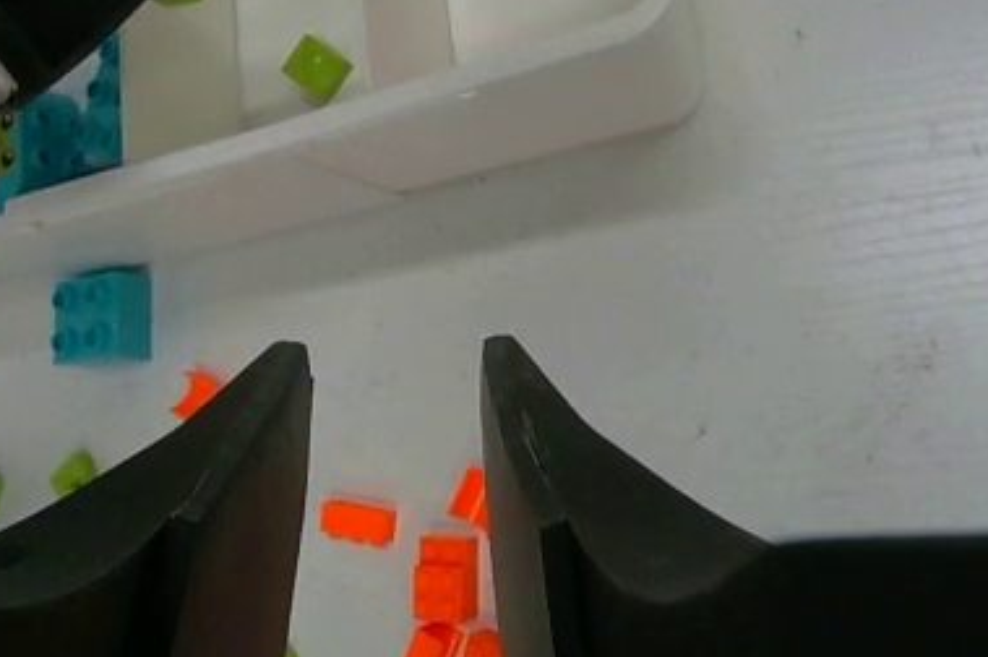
[INFO] the teal-blue brick seen at x=102, y=308 est. width (centimetres): 3.7
[INFO] distance from camera to the teal-blue brick seen at x=102, y=308 (centimetres): 37.6
